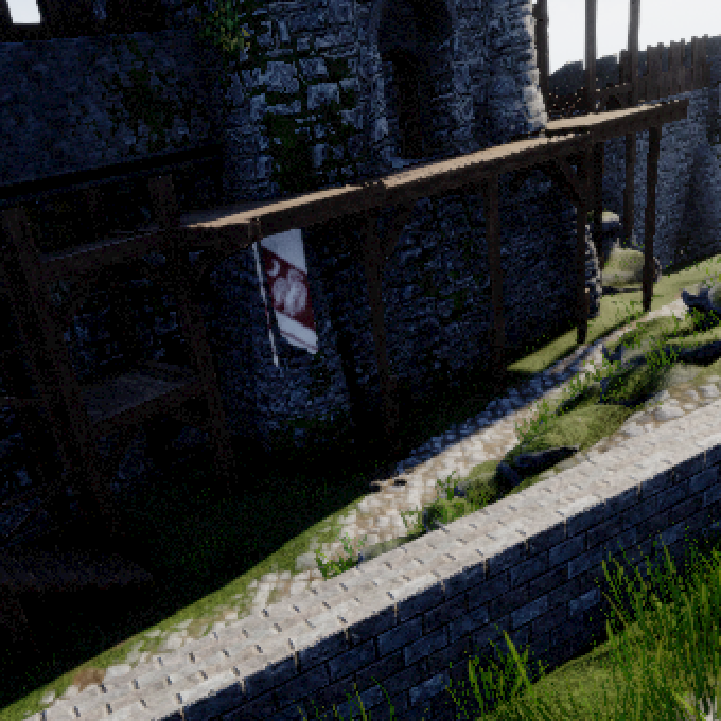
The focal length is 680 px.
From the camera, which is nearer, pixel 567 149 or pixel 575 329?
pixel 567 149

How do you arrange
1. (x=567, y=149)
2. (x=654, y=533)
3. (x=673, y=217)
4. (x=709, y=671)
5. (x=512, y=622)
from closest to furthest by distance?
(x=709, y=671) < (x=512, y=622) < (x=654, y=533) < (x=567, y=149) < (x=673, y=217)

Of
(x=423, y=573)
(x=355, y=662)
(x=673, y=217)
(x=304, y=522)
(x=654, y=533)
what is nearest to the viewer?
(x=355, y=662)

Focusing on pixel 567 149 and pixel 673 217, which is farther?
pixel 673 217

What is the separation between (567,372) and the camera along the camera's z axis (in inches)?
771

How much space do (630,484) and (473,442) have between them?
426 inches

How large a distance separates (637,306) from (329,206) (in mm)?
14972

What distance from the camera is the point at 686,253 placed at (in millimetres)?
38247

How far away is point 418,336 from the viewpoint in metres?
19.1

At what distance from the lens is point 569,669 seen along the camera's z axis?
4.53 metres

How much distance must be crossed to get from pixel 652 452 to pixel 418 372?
13257 mm

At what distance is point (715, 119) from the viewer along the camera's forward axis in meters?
37.7

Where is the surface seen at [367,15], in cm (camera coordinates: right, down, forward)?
(0, -814, 1764)

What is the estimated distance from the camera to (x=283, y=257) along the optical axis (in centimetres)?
1359

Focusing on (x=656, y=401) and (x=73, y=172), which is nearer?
(x=656, y=401)

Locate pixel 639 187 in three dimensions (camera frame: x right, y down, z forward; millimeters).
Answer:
(12411, -7603, 34677)

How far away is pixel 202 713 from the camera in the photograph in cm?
366

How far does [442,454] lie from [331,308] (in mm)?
4463

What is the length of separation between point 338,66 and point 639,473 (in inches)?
563

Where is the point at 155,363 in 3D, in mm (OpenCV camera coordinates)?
(-4898, 112, 15664)

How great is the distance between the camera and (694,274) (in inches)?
1142

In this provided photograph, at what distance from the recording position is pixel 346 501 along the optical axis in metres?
14.1

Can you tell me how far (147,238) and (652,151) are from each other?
15.9 meters
